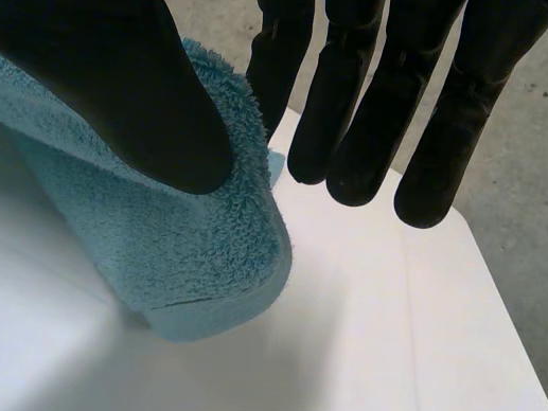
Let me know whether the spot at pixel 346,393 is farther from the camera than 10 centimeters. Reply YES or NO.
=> YES
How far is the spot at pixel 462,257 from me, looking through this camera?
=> About 48.3 centimeters from the camera.
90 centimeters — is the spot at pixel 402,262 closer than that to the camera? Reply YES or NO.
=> YES
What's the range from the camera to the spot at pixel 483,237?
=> It's about 68.3 centimeters away.
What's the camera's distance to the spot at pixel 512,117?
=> 61.1 centimeters, roughly.
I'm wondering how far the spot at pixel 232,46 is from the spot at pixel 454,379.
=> Best guess: 57.7 centimeters.
